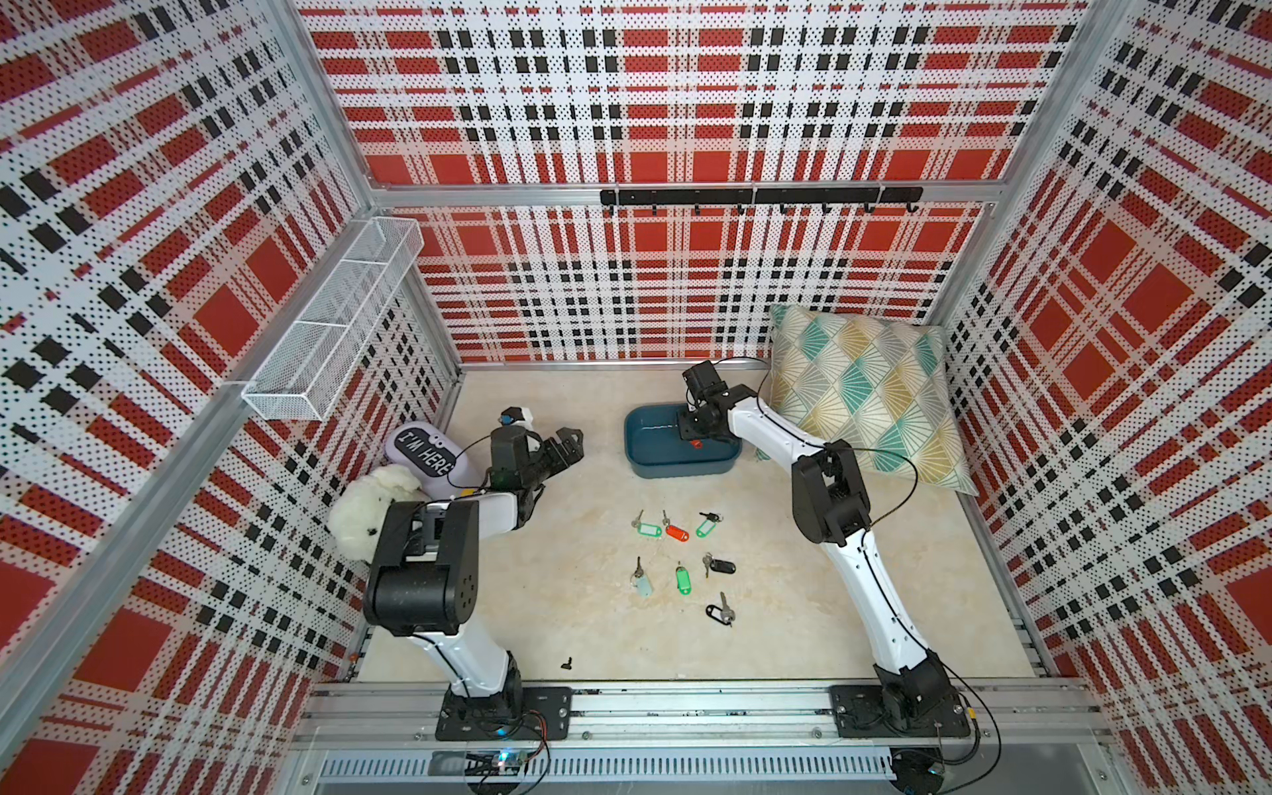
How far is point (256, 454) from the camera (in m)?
0.674
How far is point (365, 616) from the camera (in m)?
0.476
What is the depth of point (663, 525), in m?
0.958
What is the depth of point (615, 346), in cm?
127.8
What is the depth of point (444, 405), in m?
1.229
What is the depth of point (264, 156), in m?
0.695
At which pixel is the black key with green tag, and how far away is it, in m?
(706, 527), 0.957 m
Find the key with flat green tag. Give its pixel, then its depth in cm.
(651, 530), 95.2 cm
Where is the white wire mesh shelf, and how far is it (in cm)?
(305, 373), 70.1 cm
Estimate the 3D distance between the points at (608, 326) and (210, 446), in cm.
80.4
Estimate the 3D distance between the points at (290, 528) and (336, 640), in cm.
23.8
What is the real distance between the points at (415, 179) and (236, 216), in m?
0.329
